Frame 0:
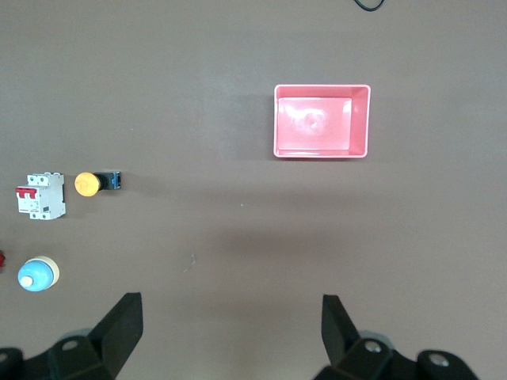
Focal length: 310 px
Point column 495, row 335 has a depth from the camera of 58.9 cm.
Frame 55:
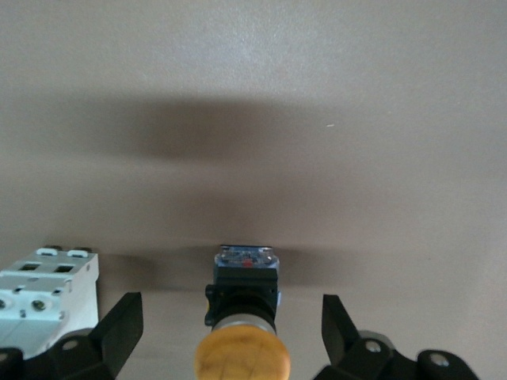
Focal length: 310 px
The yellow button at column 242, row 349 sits 11.5 cm from the camera.
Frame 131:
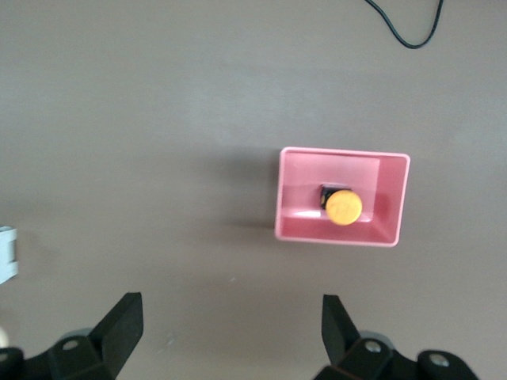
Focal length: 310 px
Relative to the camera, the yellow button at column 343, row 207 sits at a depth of 33.8 cm.
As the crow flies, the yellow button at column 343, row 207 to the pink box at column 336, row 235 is 5.7 cm.
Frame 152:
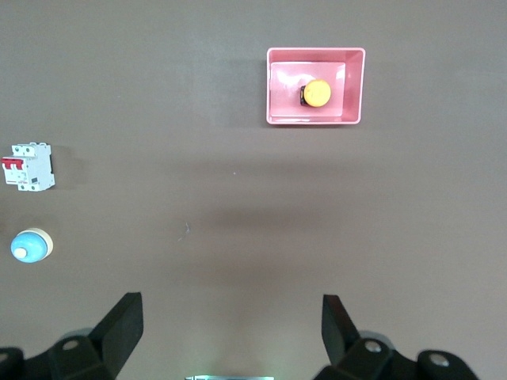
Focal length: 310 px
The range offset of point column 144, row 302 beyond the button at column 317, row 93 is 18.4 cm.
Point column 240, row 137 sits 54.3 cm from the camera.
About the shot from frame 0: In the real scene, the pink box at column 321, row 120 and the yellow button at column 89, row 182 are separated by 39.5 cm, point to point.
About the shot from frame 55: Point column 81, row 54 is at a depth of 15.1 cm.
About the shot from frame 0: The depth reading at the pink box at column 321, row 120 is 53.2 cm.
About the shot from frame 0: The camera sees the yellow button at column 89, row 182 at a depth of 48.2 cm.
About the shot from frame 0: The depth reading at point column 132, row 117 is 54.1 cm.
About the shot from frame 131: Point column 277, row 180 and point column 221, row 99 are 13.0 cm apart.
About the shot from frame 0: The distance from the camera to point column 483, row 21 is 50.2 cm.
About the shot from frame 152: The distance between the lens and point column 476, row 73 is 52.0 cm.
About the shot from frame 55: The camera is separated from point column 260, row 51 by 15.5 cm.
